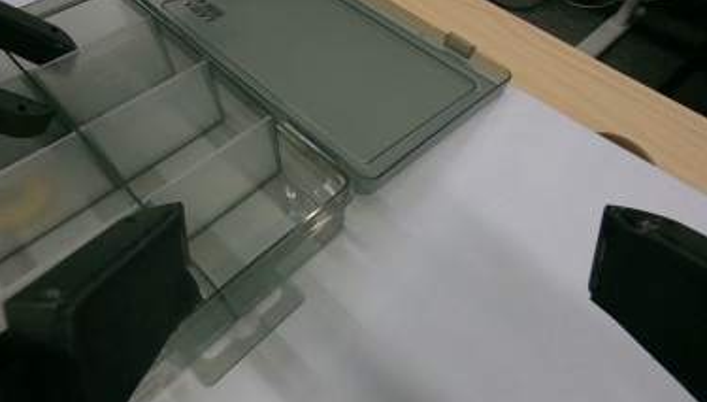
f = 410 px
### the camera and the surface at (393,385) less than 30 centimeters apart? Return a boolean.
true

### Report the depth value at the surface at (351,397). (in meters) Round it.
Approximately 0.16 meters.

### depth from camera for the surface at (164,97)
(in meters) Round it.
Roughly 0.19 meters from the viewpoint.

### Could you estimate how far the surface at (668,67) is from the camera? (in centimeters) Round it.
126 centimeters from the camera.

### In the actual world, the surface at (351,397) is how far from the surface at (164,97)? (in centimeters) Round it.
Just about 15 centimeters.

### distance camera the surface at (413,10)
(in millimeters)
326 millimeters or so.

